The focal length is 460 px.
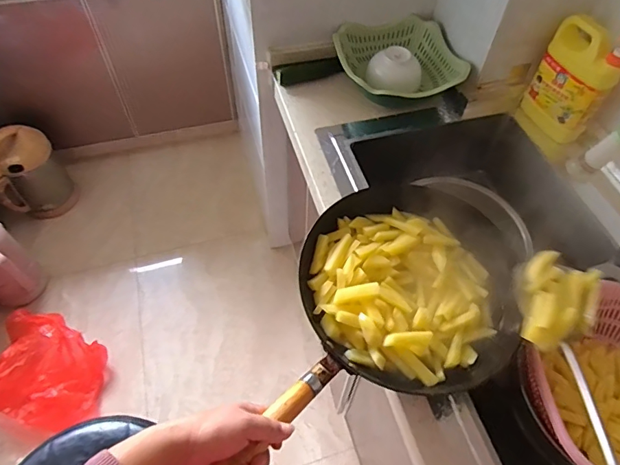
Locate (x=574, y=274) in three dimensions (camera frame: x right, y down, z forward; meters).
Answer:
(0.323, 0.050, 0.545)

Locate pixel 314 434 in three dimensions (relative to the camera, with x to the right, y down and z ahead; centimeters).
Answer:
(1.8, 56.4, 134.2)

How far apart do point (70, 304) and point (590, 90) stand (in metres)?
1.516

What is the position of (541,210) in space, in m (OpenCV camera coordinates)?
(0.518, -0.051, 0.990)

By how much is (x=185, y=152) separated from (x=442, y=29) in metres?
1.190

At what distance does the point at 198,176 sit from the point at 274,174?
0.606 metres

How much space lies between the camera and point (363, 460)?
1.238m

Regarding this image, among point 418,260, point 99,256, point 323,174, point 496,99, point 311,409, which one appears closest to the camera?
point 418,260

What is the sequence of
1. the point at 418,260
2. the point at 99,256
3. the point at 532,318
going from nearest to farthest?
the point at 532,318
the point at 418,260
the point at 99,256

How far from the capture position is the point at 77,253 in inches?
61.48

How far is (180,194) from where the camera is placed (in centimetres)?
173.1

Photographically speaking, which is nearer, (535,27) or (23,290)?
(535,27)

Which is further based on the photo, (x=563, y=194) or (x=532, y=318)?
(x=563, y=194)

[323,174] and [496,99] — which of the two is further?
[496,99]

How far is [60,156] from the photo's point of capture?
5.387 feet

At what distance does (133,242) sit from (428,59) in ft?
3.824

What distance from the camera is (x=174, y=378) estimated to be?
1380 mm

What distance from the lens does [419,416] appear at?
629 mm

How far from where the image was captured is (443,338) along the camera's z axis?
0.634 m

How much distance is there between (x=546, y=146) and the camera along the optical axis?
939 millimetres

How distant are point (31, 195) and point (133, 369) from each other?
70.6 centimetres

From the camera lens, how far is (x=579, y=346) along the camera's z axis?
2.312ft

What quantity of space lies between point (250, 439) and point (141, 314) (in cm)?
109.8
